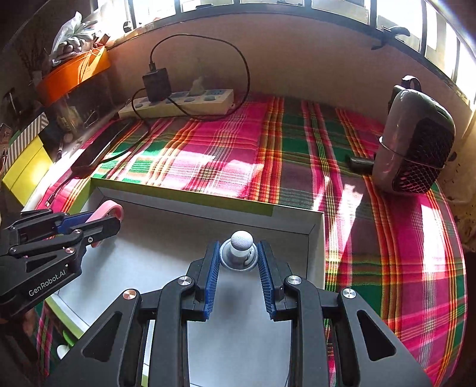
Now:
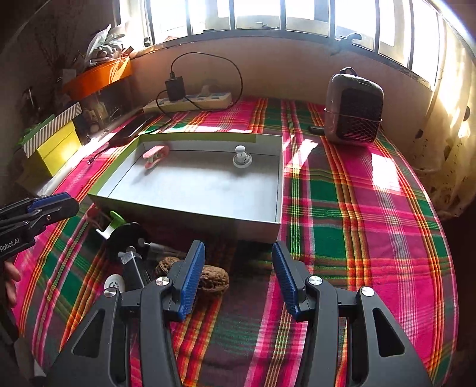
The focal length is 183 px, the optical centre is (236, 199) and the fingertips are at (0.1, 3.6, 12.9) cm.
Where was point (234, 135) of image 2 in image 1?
[230, 199]
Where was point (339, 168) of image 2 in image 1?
[391, 250]
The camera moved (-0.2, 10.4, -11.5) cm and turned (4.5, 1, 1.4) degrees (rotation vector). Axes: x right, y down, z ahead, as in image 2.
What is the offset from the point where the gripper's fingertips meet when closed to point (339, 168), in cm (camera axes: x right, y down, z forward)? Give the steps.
In image 1: (391, 250)
Lens distortion: too large to triangulate
Depth by eye ~ 24.4 cm
Right of the camera ~ 15.7 cm
Down from the camera ~ -4.8 cm
Offset = (right, down, depth) - fingertips = (15.7, -4.8, 24.4) - (0.1, 3.6, 12.9) = (15.6, -8.4, 11.5) cm
Between the fingers? no
